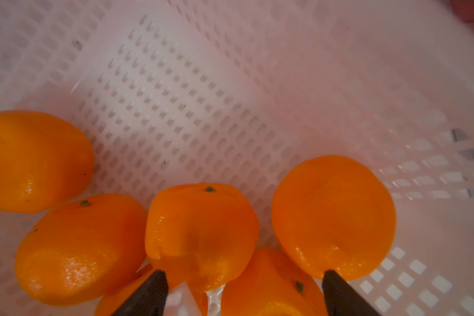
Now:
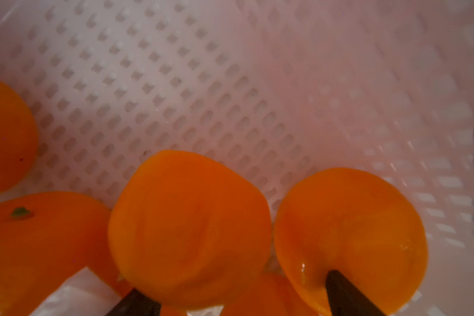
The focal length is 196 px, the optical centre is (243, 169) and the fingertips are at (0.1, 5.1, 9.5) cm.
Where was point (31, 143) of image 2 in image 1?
[90, 163]
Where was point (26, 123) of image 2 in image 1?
[88, 150]
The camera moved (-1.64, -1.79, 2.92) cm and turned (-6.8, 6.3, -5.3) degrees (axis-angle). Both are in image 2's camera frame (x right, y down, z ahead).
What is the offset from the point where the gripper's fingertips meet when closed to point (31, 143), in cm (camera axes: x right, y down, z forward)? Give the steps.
Same point in image 1: (90, 163)
Lens distortion: small, but non-square pixels can throw off triangulation
Depth ≈ 11.7 cm
Right of the camera = (x − centre x) × depth ÷ focal length = (31 − 243) × 11.7 ÷ 196 = -12.7 cm
Down from the camera = (y − centre y) × depth ÷ focal length = (143 − 169) × 11.7 ÷ 196 = -1.6 cm
From the fingertips = (right, down, depth) − fingertips = (-12.7, -1.6, 11.7) − (0.1, 5.1, 9.5) = (-12.8, -6.7, 2.2) cm
Is that point where the fingertips would close? no
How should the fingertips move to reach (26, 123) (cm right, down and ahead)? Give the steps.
Same point in image 1: (88, 150)
Lens distortion: small
Without the rotation = (88, 150) rotated by (6.8, -6.3, 5.3) degrees = (49, 106)
Shift in x = 49 − 26 = 23 px
Pixels from centre = 49 − 243 = -194 px
Depth = (focal length × move right − pixels from centre × move ahead) ÷ shift = (196 × (-1.64) − (-194) × 2.92) ÷ 23 = (-321.44 − (-566.48)) ÷ 23 = 245.04 ÷ 23 = 10.7 cm
Right of the camera = (x − centre x) × depth ÷ focal length = (26 − 243) × 10.7 ÷ 196 = -11.8 cm
Down from the camera = (y − centre y) × depth ÷ focal length = (123 − 169) × 10.7 ÷ 196 = -2.5 cm
From the fingertips = (right, down, depth) − fingertips = (-11.8, -2.5, 10.7) − (0.1, 5.1, 9.5) = (-11.9, -7.6, 1.2) cm
Is that point where the fingertips would close? no
